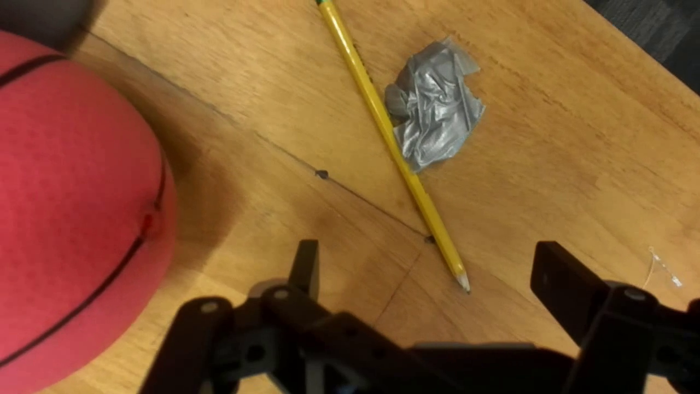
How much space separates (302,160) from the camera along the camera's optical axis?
20.0 centimetres

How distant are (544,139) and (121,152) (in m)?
0.195

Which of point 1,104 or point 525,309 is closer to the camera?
point 1,104

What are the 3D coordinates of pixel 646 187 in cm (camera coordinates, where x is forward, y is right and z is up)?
(22.5, 16.5, 0.7)

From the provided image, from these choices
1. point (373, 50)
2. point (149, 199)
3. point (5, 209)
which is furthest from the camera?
point (373, 50)

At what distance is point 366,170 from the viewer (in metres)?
0.204

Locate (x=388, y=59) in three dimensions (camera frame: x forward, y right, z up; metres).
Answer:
(0.195, 0.018, 0.068)

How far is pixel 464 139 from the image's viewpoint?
0.188 m

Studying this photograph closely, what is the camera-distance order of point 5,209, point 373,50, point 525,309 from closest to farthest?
point 5,209
point 373,50
point 525,309

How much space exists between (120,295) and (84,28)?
128 millimetres

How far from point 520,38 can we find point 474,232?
4.01 inches

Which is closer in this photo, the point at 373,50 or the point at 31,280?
the point at 31,280

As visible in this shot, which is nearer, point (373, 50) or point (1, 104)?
point (1, 104)

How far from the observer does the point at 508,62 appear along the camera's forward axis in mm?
202

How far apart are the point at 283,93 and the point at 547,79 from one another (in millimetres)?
134

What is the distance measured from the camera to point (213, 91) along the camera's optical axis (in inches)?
7.43

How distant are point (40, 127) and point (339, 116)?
12.2cm

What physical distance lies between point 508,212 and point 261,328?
15.6 centimetres

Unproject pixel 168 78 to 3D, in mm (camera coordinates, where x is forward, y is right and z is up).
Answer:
(185, -85, 56)

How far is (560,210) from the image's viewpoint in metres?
0.221

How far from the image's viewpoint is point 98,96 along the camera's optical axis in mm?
124

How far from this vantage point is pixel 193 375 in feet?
0.277

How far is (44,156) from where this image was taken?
0.336 feet
